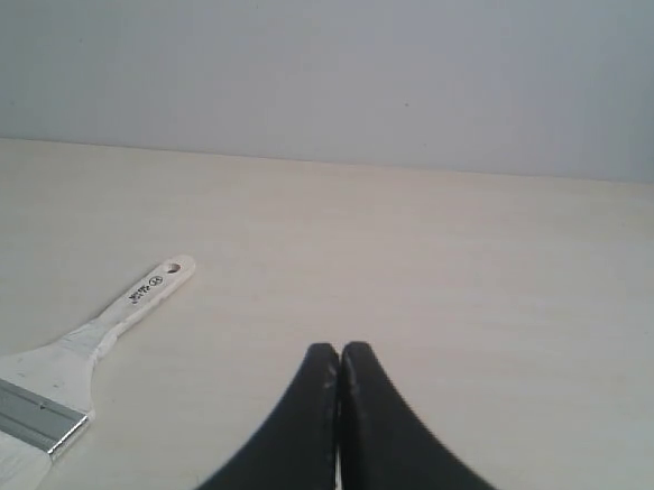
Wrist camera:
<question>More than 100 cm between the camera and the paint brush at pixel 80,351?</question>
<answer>no</answer>
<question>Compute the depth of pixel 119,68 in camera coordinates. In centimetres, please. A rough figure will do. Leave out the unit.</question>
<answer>62</answer>
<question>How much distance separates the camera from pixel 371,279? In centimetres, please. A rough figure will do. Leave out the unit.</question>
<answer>48</answer>
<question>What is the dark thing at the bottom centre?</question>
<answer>It is the pair of dark fingers of the gripper.</answer>
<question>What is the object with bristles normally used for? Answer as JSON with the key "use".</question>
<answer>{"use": "spreading paint on surfaces"}</answer>
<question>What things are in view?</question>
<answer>A white paint brush, a pale tabletop, a plain light wall and the dark gripper fingers are in view.</answer>
